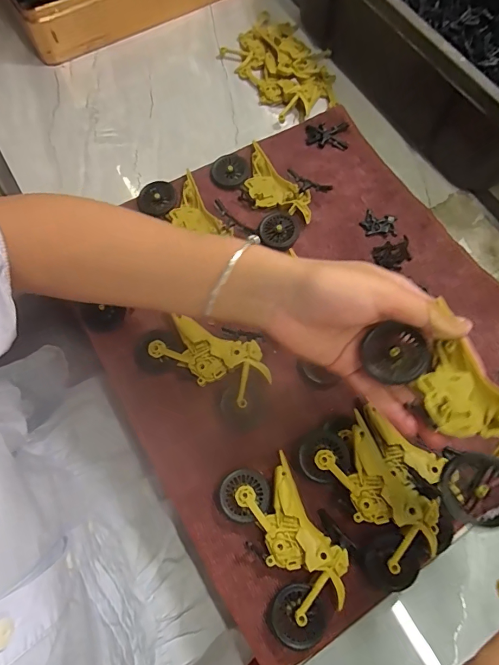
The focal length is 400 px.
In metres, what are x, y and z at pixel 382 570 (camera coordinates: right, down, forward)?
(0.093, 0.167, 0.278)

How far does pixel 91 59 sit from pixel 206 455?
0.454 metres

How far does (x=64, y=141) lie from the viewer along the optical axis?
413mm

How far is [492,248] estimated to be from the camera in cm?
38.7

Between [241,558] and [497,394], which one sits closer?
[497,394]

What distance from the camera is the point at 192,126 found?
42.5 centimetres

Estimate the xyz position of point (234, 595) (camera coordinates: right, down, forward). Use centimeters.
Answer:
(-1.1, 18.4, 27.7)

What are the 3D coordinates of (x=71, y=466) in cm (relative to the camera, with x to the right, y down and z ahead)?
(-15.7, 11.8, 34.9)

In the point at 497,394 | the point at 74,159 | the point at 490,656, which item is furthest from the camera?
the point at 74,159

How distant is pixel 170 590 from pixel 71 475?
129mm

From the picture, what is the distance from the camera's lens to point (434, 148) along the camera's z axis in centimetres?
39.7

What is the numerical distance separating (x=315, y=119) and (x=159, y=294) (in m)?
0.295

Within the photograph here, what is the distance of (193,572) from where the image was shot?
1.155 ft

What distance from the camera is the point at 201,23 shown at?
1.578 feet

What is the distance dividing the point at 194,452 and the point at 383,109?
420 mm

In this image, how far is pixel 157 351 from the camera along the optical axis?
32.1 cm

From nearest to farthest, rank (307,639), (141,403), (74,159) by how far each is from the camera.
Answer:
(307,639) < (141,403) < (74,159)

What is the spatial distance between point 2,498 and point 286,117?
1.395 feet

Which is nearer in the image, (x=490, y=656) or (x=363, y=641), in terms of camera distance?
(x=490, y=656)

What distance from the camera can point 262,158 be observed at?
396 millimetres

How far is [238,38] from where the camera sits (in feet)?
1.539

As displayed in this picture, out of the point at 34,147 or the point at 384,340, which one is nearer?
the point at 384,340

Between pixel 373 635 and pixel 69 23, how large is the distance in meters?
0.626
